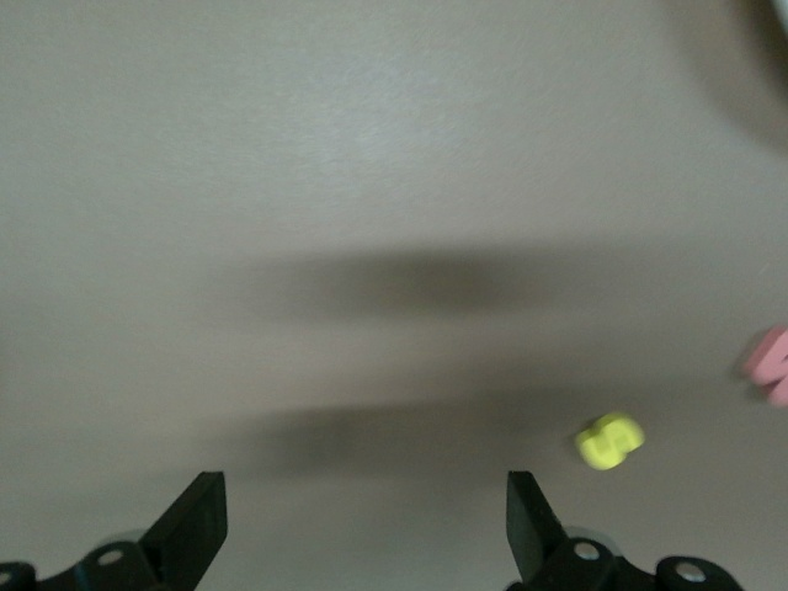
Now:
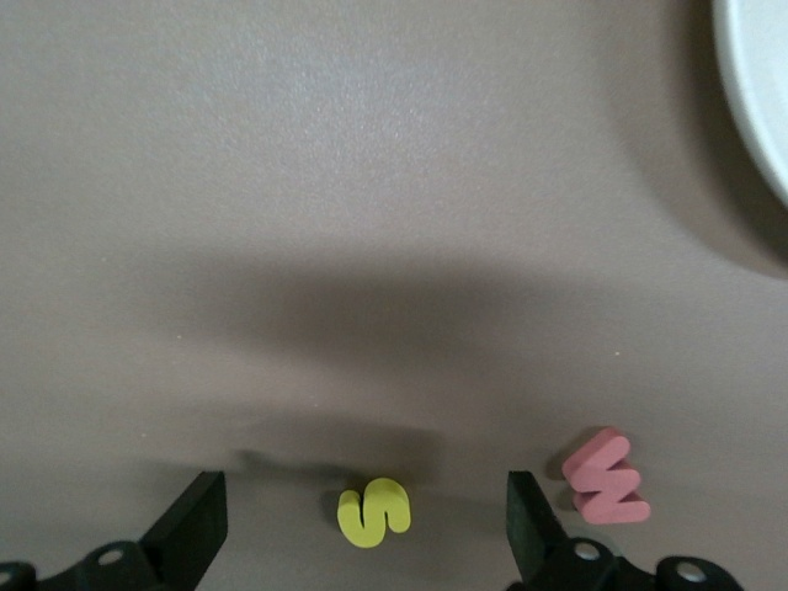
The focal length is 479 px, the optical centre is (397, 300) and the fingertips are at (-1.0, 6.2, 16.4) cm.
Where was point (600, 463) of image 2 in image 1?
[774, 358]
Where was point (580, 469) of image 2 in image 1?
[760, 366]
